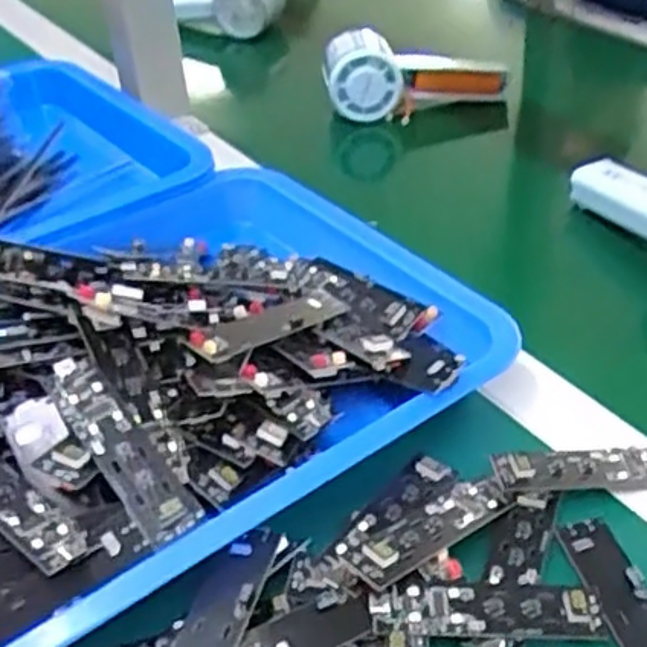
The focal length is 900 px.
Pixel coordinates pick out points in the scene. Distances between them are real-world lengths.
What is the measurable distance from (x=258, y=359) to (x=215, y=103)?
0.597 meters

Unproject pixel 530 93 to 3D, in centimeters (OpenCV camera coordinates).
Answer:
(21.5, -23.8, 93.1)

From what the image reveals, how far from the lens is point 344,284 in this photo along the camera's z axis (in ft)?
1.620

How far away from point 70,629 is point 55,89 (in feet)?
1.664

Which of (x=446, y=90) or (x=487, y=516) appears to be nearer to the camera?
(x=487, y=516)

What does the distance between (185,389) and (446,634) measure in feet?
0.539

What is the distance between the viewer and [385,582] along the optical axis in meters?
0.345

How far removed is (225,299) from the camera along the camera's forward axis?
48.8 cm

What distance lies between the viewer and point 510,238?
105.3 cm

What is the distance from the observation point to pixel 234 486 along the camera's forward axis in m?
0.395

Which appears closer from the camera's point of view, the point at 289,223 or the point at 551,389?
the point at 551,389

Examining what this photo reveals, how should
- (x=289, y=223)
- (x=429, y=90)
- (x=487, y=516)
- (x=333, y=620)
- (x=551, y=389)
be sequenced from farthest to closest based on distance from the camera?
1. (x=429, y=90)
2. (x=289, y=223)
3. (x=551, y=389)
4. (x=487, y=516)
5. (x=333, y=620)

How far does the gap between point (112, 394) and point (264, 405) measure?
0.069m

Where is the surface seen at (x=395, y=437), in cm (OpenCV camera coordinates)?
(3.3, 5.1, 40.1)

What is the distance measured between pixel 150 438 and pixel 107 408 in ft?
0.072

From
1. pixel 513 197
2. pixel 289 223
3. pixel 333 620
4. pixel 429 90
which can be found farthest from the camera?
pixel 513 197

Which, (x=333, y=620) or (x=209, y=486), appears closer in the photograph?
(x=333, y=620)

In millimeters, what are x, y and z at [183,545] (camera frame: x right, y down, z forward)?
(-55, 87, 354)

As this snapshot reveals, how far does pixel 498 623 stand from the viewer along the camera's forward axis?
0.341 m

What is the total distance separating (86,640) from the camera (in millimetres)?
354

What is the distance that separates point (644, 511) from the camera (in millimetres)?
391

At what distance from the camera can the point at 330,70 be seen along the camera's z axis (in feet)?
2.298

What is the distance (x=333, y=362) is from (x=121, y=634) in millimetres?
150
